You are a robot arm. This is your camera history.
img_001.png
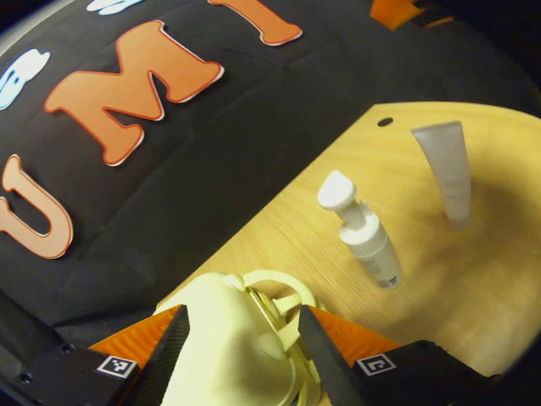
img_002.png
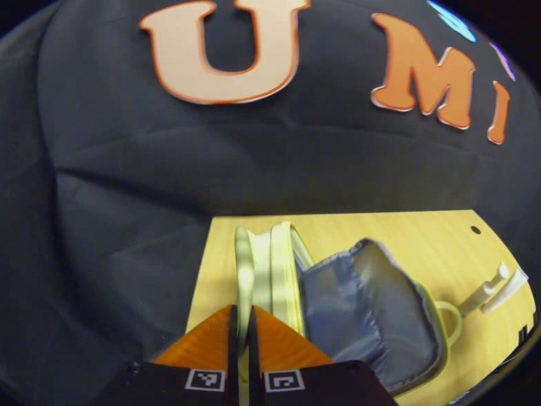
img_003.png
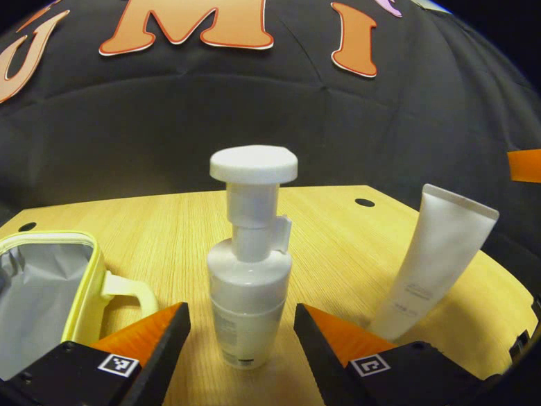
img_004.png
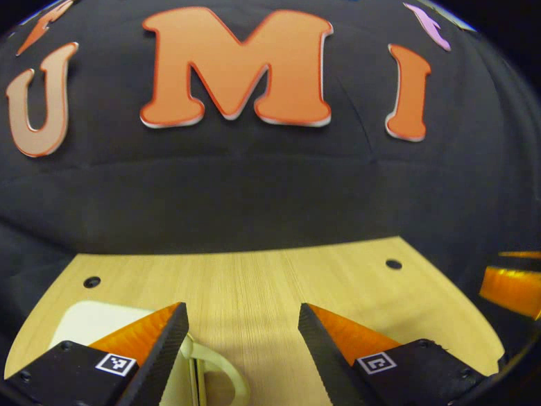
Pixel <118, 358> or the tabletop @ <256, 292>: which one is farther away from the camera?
tabletop @ <256, 292>
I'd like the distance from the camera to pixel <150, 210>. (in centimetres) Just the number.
46.4
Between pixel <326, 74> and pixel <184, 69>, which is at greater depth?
pixel <326, 74>
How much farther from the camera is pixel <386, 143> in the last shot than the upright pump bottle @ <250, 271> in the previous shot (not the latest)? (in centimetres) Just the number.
39.7
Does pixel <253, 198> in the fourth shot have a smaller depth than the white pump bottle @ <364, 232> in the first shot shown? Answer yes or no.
no
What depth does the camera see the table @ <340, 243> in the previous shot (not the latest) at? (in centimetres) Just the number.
33.6
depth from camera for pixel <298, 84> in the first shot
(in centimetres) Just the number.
57.8
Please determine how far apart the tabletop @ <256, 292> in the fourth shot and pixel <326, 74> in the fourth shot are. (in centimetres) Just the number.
57.0
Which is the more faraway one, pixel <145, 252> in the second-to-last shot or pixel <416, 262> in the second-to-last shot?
pixel <145, 252> in the second-to-last shot
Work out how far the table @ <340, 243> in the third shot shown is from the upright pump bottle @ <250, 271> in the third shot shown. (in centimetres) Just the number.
26.9
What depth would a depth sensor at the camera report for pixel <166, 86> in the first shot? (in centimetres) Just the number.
42.2
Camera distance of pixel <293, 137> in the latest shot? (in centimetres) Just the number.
44.5
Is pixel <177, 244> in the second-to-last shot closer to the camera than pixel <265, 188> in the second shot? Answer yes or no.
yes
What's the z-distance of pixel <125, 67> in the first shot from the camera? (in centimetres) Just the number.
34.5
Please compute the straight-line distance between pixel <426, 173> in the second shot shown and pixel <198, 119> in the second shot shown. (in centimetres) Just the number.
59.5
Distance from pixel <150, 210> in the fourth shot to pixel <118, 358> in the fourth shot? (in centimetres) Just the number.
46.8
